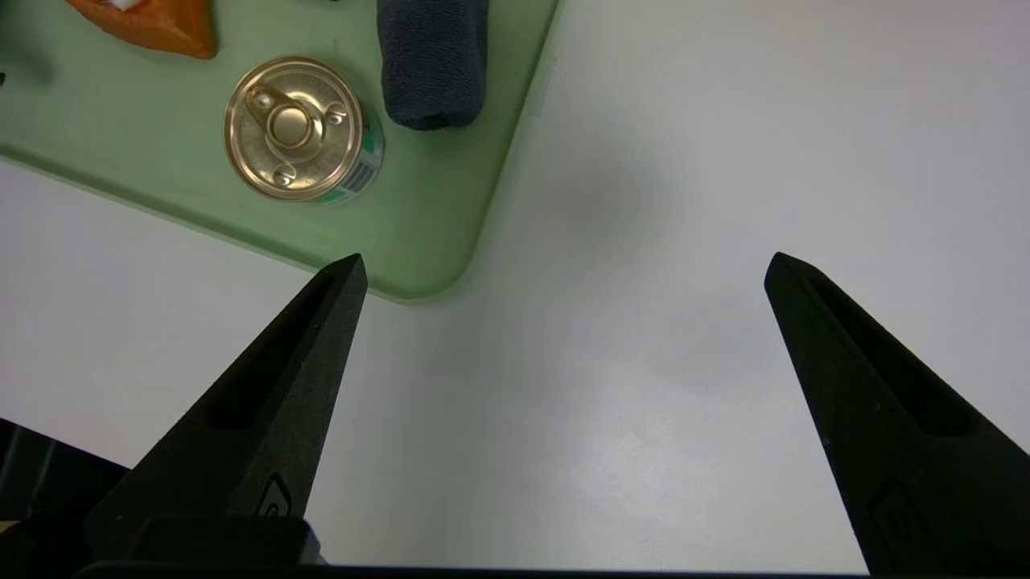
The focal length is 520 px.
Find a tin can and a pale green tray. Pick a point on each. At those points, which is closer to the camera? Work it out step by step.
Tin can: at (302, 129), depth: about 23.5 cm
Pale green tray: at (113, 107), depth: about 27.9 cm
Comparison: 23.5 < 27.9
Closer to the camera: tin can
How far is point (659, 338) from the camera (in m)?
0.260
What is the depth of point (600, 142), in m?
0.260
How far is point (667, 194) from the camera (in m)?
0.258
